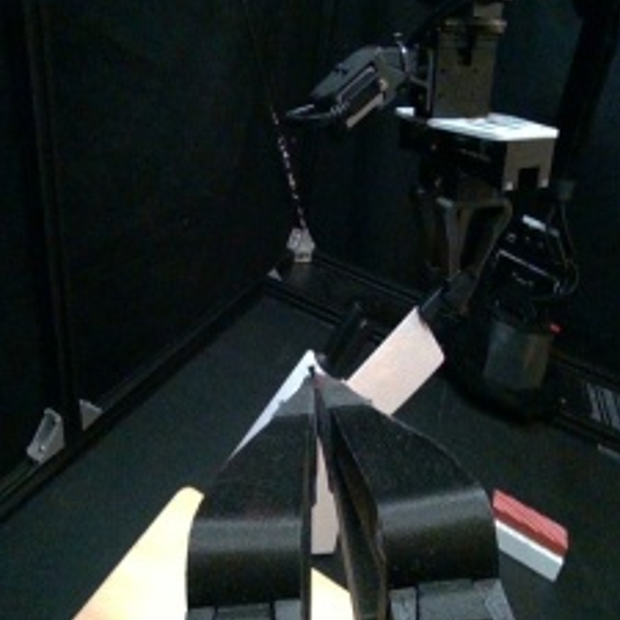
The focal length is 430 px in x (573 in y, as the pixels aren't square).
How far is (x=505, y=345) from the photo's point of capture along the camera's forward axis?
24.49 inches

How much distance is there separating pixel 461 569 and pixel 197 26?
1.773 ft

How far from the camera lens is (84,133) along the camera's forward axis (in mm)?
400

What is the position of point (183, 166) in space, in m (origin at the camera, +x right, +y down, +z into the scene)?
(-0.157, -0.133, 0.537)

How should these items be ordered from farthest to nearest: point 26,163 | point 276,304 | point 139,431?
point 276,304
point 139,431
point 26,163

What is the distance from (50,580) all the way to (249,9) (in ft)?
1.792

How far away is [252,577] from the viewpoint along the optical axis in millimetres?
69

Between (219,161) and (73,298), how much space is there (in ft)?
0.831

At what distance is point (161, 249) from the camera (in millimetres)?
531

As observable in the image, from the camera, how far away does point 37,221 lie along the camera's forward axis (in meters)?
0.374

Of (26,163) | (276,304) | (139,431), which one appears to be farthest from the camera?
(276,304)

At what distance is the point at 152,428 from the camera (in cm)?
50.0

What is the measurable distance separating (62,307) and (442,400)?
1.628 ft

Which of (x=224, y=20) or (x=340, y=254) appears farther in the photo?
(x=340, y=254)

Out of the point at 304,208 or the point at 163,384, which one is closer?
the point at 163,384

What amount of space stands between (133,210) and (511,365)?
529mm

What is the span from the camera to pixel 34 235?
377 mm

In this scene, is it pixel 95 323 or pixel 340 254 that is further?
pixel 340 254

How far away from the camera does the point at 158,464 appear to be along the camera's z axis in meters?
0.464

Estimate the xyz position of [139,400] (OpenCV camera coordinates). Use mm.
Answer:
(-208, 83, 522)

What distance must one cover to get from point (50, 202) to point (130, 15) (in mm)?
160

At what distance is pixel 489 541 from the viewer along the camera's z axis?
0.071 m

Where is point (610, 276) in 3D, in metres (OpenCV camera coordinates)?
(0.520, -0.043, 0.743)
